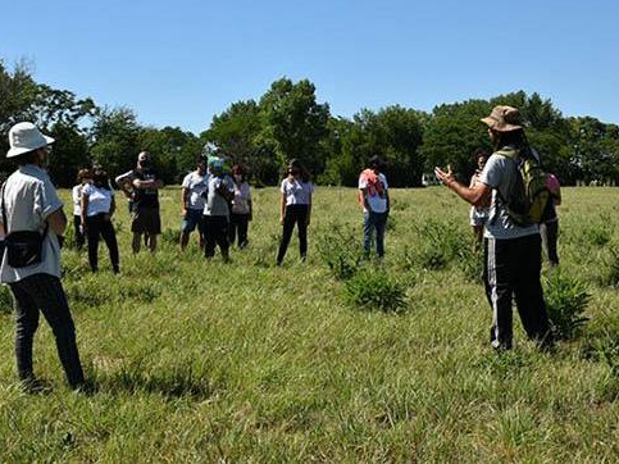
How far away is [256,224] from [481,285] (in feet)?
36.6

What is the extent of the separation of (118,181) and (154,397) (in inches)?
283

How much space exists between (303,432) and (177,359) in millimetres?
1547

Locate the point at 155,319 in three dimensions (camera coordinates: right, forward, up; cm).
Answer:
(-143, 640, -82)

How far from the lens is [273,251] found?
12525 millimetres

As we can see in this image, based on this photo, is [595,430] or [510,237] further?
[510,237]

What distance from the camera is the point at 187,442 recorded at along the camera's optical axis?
3752 millimetres

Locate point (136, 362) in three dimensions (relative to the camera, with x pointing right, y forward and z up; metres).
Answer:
(-1.28, 5.10, -0.96)

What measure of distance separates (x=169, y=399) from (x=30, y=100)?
233 ft

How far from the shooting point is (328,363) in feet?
16.8

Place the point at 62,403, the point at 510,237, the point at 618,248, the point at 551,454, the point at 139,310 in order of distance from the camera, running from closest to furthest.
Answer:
1. the point at 551,454
2. the point at 62,403
3. the point at 510,237
4. the point at 139,310
5. the point at 618,248

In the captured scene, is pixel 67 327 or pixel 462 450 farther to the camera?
pixel 67 327

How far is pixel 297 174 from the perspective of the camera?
36.8 ft

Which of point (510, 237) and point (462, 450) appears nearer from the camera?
point (462, 450)

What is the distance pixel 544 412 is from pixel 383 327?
2120mm

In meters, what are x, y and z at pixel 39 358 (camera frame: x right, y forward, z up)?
(-2.05, 5.26, -0.96)

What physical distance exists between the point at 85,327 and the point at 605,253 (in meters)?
8.81

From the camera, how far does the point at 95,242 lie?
9.96 metres

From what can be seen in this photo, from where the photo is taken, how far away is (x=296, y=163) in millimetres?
11320

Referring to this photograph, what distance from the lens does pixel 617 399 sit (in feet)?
14.0

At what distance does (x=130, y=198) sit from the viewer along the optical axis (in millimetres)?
11706

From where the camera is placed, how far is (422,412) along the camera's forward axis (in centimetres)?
409

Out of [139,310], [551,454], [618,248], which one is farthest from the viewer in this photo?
[618,248]
